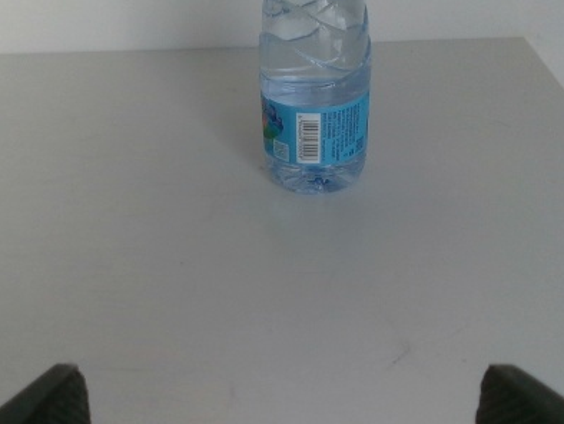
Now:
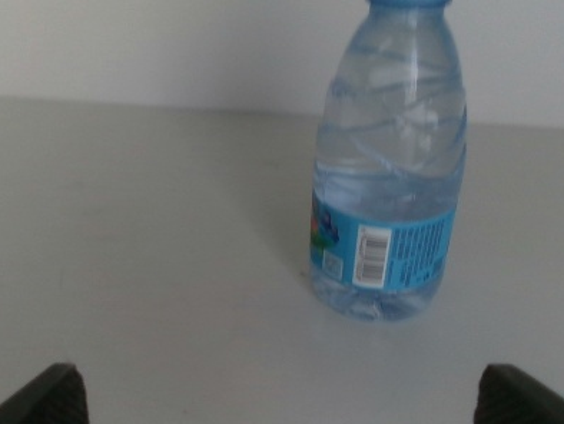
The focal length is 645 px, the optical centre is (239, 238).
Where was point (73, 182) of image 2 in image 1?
[63, 117]
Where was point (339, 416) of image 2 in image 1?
[292, 253]
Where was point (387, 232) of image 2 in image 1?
[317, 116]
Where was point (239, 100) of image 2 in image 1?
[197, 40]
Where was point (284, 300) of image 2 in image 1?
[246, 185]
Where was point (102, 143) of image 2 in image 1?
[82, 86]
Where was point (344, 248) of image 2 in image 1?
[287, 134]
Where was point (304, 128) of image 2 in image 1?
[255, 58]
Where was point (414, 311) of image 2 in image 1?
[347, 183]
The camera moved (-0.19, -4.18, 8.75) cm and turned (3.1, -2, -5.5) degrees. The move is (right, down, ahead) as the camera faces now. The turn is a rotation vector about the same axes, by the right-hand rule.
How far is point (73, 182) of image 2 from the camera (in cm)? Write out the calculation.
Match in image 1: (63, 117)
Lens distortion: small
With the camera's turn undone = (63, 117) rotated by (-3.1, 2, 5.5) degrees = (99, 139)
Parallax in y = 139 − 182 = -43 px
Pixels from centre = 139 − 238 = -99 px
Depth = (focal length × move down − pixels from centre × move ahead) ÷ parallax = (645 × (-4.18) − (-99) × 8.75) ÷ (-43) = (-2696.1 − (-866.25)) ÷ (-43) = -1829.85 ÷ (-43) = 42.6 cm
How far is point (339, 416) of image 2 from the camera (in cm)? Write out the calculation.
Match in image 1: (292, 253)
Lens distortion: small
With the camera's turn undone = (292, 253) rotated by (-3.1, 2, 5.5) degrees = (312, 294)
Parallax in y = 294 − 416 = -122 px
Pixels from centre = 294 − 238 = 56 px
Depth = (focal length × move down − pixels from centre × move ahead) ÷ parallax = (645 × (-4.18) − 56 × 8.75) ÷ (-122) = (-2696.1 − 490) ÷ (-122) = -3186.1 ÷ (-122) = 26.1 cm
